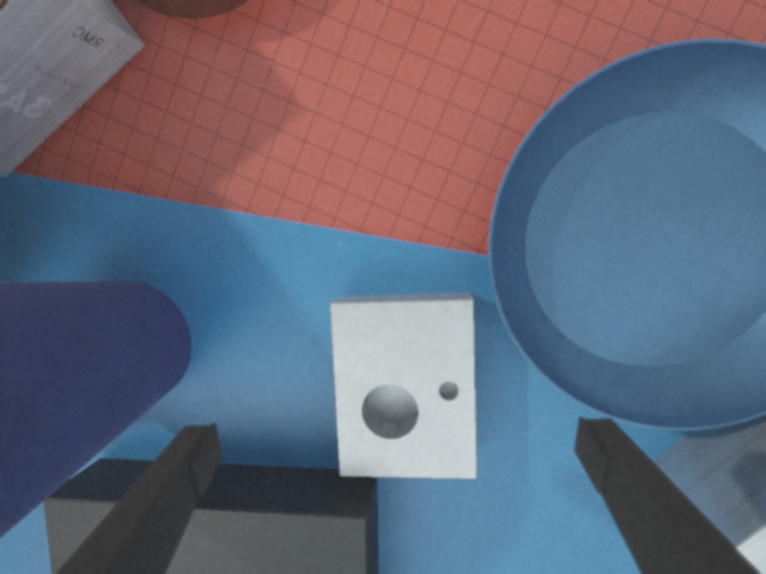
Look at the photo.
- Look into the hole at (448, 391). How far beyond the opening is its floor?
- 0.008 m
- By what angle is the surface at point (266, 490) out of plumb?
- 0°
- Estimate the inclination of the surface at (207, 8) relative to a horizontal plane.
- 90°
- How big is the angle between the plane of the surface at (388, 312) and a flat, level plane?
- 0°
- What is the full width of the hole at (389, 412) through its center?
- 0.024 m
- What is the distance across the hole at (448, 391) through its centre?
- 0.008 m
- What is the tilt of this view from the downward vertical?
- 10°
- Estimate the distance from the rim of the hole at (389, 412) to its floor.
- 0.016 m
